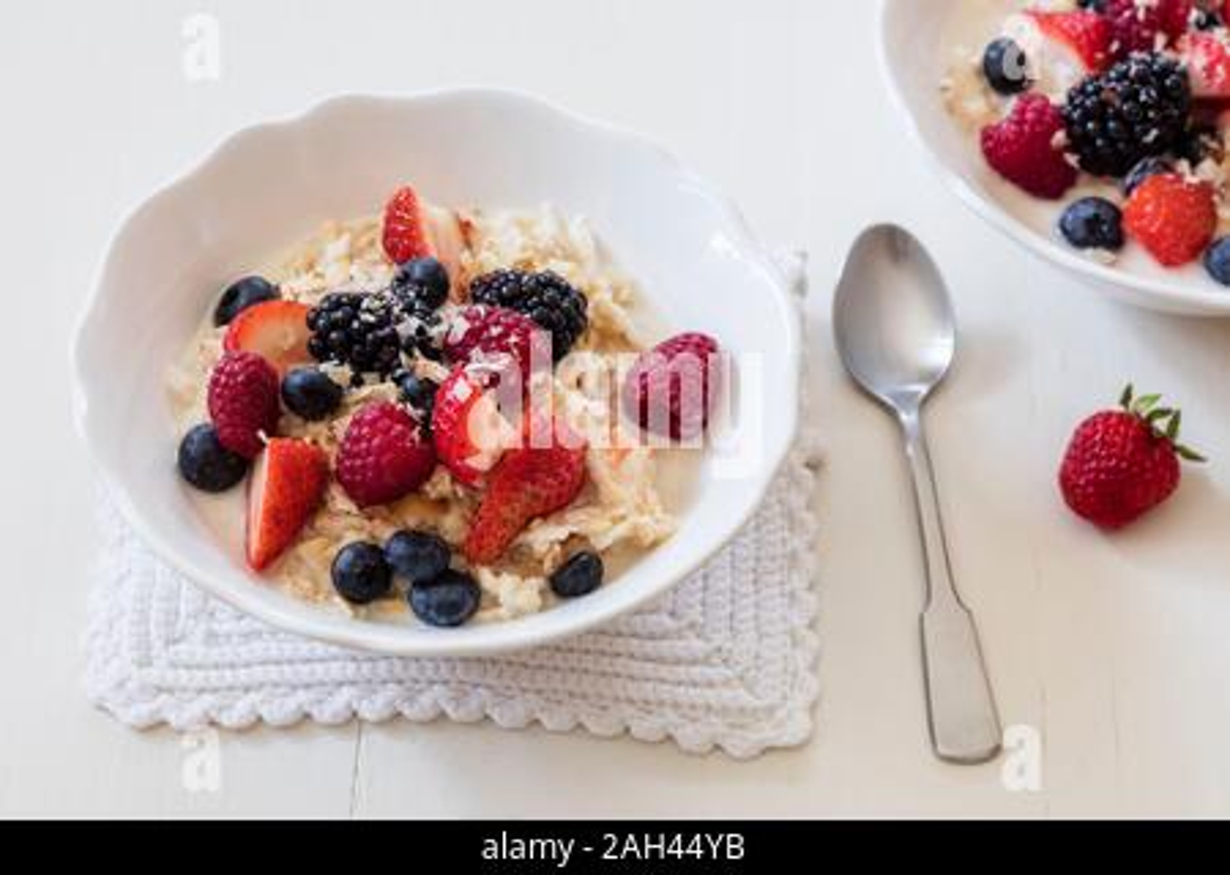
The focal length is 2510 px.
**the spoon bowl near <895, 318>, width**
3.2 cm

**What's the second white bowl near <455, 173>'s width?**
18.6 cm

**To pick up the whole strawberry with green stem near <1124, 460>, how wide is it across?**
2.9 cm

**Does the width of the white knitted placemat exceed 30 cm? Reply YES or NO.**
NO

